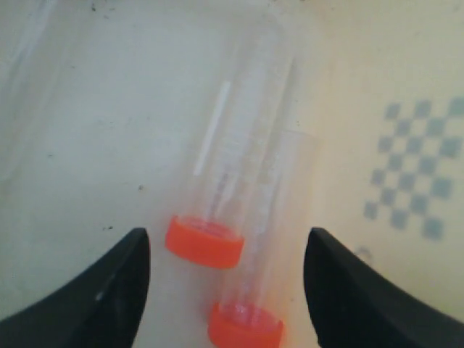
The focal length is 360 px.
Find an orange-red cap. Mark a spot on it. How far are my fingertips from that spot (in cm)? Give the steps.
Where the fingertips would meet: at (229, 254), depth ≈ 12.0 cm
Orange-red cap: at (205, 243), depth ≈ 16.4 cm
Forward = object depth - fingertip depth = 16.4 - 12.0 = 4.4 cm
Right of the fingertips ≈ -1.1 cm
Down from the fingertips ≈ 0.7 cm
Total distance = √(forward² + right² + down²) = √(4.4² + (-1.1)² + 0.7²) = 4.6 cm
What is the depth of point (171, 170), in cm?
16.7
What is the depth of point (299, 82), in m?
0.18
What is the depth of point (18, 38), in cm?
15.2
